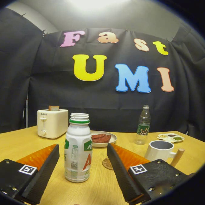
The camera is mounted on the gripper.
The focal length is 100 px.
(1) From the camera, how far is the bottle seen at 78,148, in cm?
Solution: 14.5
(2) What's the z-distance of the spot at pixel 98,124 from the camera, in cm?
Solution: 80.5
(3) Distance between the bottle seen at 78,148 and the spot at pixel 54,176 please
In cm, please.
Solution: 12.9
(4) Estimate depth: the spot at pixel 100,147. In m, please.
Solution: 0.363
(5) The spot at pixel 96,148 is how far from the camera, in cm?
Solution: 35.3
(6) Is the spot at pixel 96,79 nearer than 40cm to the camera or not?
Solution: no
